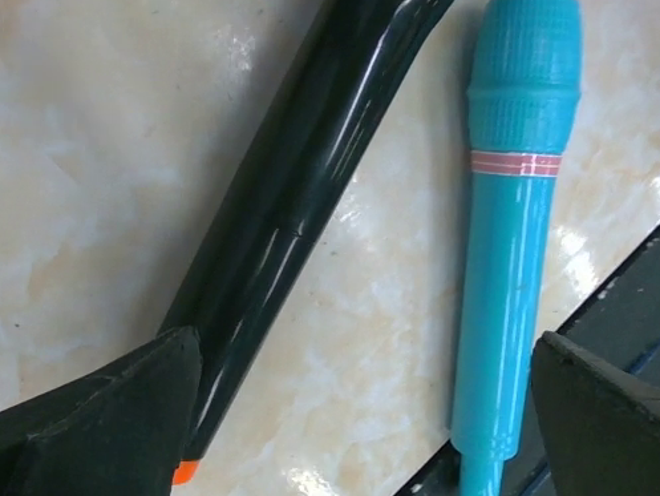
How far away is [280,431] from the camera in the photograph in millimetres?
239

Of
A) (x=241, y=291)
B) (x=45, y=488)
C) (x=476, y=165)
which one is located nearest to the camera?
(x=45, y=488)

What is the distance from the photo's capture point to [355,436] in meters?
0.257

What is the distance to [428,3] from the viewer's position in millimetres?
195

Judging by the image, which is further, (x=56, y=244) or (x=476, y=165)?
(x=476, y=165)

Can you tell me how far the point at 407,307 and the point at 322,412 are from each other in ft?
0.196

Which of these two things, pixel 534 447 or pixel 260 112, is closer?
pixel 260 112

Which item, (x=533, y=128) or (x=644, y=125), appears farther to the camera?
(x=644, y=125)

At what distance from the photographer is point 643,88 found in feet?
0.999

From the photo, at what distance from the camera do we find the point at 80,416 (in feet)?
0.295

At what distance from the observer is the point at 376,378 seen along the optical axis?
0.843 feet

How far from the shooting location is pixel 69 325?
19.7 centimetres

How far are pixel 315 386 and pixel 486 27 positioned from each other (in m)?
0.163

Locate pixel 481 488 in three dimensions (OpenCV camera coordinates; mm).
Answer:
(73, 115, 266)

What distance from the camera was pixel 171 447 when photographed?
0.424ft

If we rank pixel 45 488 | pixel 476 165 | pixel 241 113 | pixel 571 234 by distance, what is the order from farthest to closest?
pixel 571 234, pixel 476 165, pixel 241 113, pixel 45 488

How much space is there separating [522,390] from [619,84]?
169 mm

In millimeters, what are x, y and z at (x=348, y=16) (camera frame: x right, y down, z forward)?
(6, -75, 189)

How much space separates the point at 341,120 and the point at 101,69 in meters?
0.079

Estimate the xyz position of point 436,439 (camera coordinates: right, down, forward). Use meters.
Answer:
(0.053, 0.095, 0.278)

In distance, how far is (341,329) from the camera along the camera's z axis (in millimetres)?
245

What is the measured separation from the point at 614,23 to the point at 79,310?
11.05 inches

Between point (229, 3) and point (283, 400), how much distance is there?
0.153 meters
